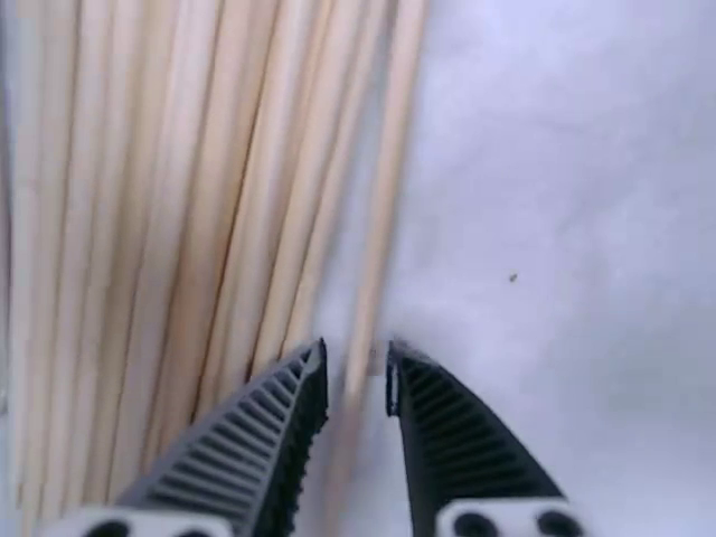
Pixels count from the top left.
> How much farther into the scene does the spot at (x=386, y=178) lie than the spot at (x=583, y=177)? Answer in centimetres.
2.1
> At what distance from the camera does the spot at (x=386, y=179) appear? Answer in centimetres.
13.2
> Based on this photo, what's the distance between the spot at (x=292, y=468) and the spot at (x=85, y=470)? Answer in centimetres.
9.8
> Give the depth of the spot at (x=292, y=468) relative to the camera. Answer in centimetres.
11.8
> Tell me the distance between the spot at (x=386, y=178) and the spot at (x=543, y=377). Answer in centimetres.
6.5
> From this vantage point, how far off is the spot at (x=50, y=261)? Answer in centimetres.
14.7
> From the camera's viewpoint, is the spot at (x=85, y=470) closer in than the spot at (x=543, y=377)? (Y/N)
N
